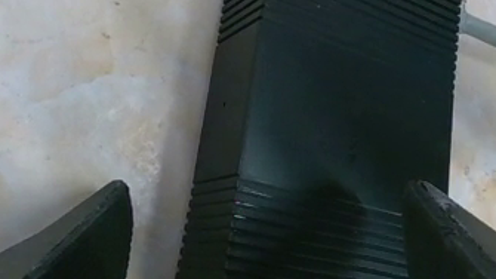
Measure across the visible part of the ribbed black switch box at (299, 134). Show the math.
True span ~ 6.8 cm
Edge pixels: (203, 128), (450, 145)
Span in the image = sqrt((450 - 203)**2 + (145 - 128)**2) = 248 px
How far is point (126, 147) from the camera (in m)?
0.16
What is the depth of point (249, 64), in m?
0.16
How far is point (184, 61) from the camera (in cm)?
17.2
